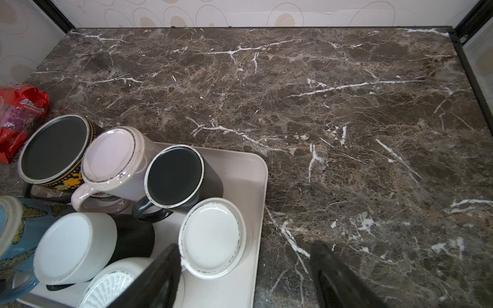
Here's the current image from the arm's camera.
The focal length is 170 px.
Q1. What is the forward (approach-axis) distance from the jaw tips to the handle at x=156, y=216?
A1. 126 millimetres

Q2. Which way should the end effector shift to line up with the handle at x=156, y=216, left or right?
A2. Left

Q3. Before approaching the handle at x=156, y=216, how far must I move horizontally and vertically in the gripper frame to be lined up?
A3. Left 129 millimetres, then down 105 millimetres

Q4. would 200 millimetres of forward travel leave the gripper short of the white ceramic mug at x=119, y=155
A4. No

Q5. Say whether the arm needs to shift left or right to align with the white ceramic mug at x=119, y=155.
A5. Left

